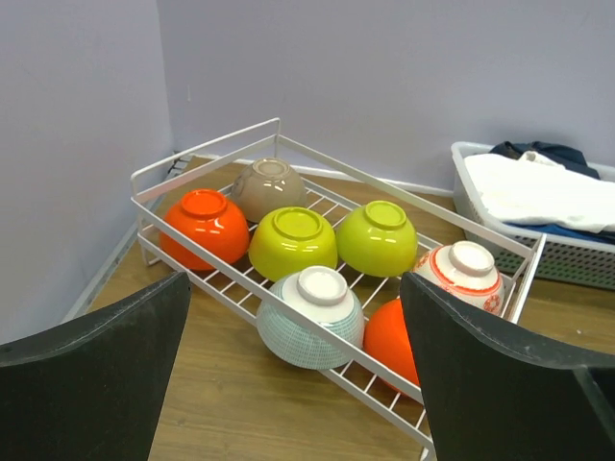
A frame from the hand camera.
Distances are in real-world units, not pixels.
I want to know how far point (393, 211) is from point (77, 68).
approximately 406 millimetres

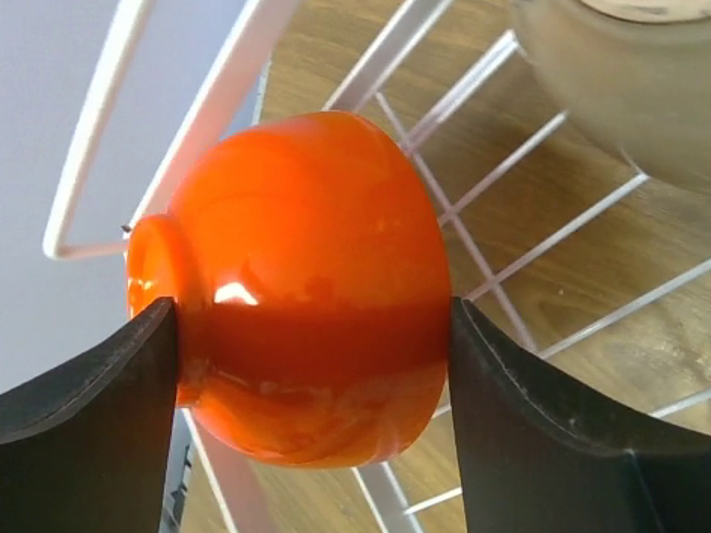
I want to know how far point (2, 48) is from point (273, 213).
approximately 225 millimetres

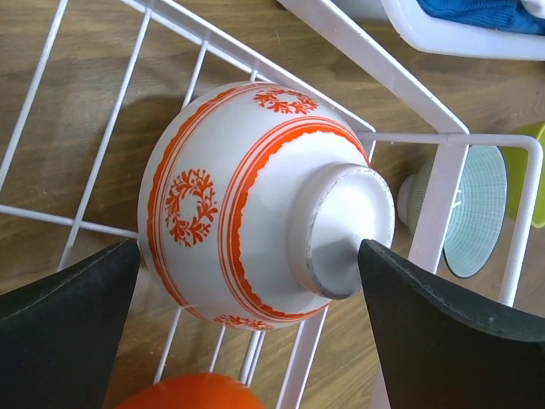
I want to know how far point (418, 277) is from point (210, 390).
approximately 113 millimetres

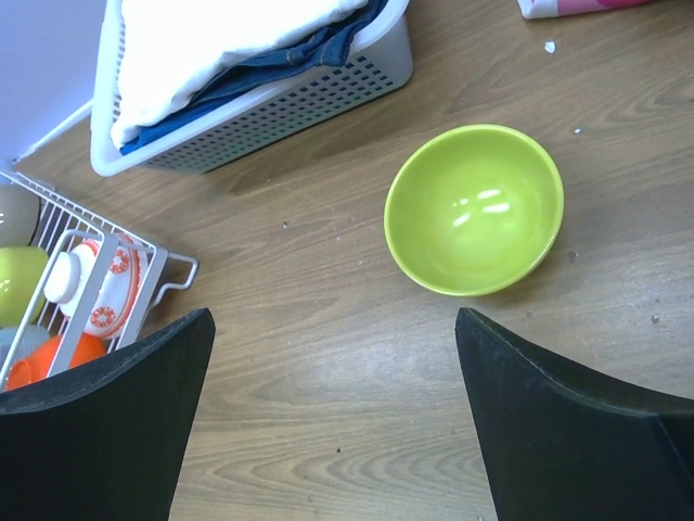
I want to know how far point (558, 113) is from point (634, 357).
approximately 174 millimetres

